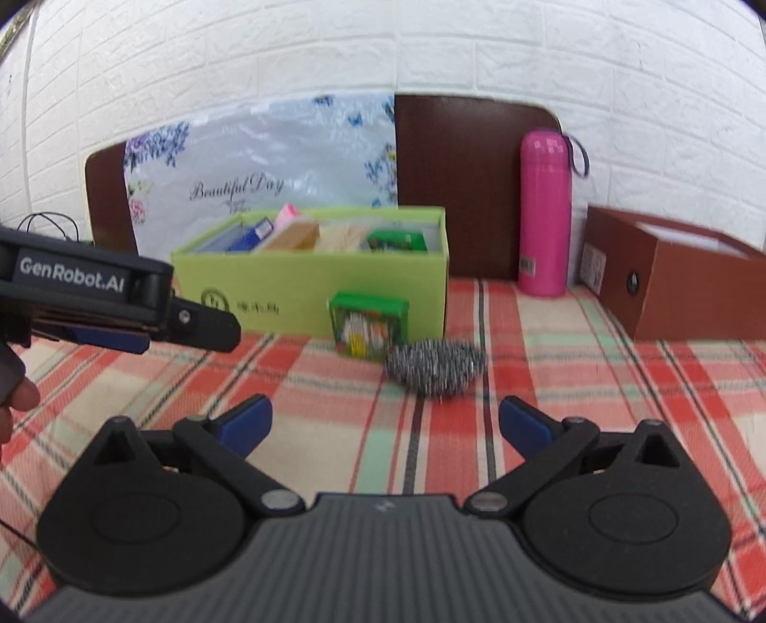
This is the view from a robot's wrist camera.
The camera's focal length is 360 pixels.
Towing the steel wool scrubber and the pink flask away from the lens together, is the steel wool scrubber the trailing one?
[A] yes
[B] no
-> A
Is less or more of the pink flask found on the photo's right half than on its left half?
[A] more
[B] less
-> A
With one ping from a sonar on the camera, would it pick up the echo off the steel wool scrubber before the one off the pink flask?
[A] no
[B] yes
-> B
If the centre marker had to be moved to sit on the brown open box at 680,282, should the marker go right or left?
[A] left
[B] right
-> B
